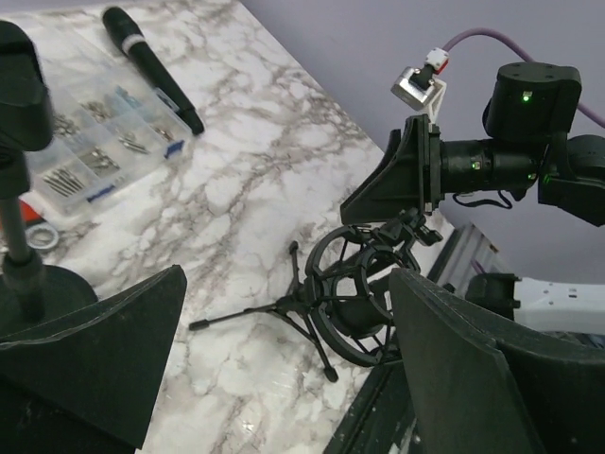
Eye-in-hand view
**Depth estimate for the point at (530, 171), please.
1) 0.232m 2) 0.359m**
2) 0.359m

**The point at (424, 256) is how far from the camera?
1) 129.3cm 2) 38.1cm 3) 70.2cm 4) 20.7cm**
3) 70.2cm

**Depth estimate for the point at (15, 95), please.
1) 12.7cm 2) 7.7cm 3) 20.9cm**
1) 12.7cm

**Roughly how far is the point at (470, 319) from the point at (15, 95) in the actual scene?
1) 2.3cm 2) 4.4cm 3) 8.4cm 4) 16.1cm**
4) 16.1cm

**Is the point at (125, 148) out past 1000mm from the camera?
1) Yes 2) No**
2) No

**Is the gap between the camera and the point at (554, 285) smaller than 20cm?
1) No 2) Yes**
1) No

